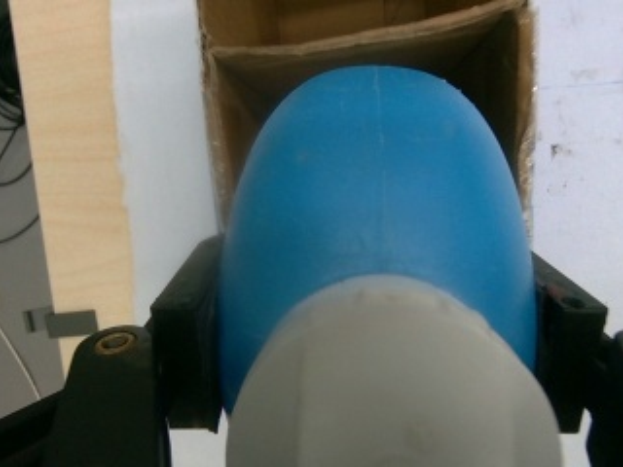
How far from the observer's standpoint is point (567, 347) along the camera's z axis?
0.236 ft

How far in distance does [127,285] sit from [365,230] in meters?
0.322

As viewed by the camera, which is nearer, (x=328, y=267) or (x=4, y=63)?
(x=328, y=267)

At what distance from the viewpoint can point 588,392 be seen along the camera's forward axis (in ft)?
0.237

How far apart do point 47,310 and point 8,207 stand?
0.903 m

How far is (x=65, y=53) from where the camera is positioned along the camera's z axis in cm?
32.7

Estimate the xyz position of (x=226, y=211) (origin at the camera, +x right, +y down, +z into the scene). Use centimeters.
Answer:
(-2.6, -0.7, 12.8)

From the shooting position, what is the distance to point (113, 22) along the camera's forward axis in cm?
31.0

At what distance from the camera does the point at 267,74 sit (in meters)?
0.149

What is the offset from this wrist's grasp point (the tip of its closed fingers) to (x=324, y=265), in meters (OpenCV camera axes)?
(-0.009, -0.002, -0.045)

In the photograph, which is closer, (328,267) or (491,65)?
(328,267)

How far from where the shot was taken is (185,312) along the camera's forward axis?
0.232 feet

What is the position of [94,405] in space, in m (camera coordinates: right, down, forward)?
(-0.029, 0.023, 0.057)

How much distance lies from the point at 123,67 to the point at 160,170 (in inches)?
3.15

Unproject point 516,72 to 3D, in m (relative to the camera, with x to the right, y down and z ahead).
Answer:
(0.061, -0.048, 0.125)

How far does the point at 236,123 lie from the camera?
152mm

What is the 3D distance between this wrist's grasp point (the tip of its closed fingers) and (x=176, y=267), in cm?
24.3

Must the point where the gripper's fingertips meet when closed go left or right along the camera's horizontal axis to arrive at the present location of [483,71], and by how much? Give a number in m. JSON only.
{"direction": "right", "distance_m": 0.049}

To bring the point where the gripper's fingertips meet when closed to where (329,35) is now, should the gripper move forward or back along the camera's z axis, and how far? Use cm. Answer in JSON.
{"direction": "forward", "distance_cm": 16.8}

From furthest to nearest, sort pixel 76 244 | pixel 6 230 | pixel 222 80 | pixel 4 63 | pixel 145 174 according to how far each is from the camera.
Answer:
pixel 6 230 > pixel 4 63 > pixel 76 244 > pixel 145 174 > pixel 222 80

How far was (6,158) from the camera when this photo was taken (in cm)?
106.2

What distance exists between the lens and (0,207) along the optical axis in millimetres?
1083

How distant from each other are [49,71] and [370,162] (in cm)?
35.4

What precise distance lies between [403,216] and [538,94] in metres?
0.260

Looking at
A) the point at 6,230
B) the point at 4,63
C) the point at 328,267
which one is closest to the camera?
the point at 328,267

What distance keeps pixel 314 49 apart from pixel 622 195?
0.255m
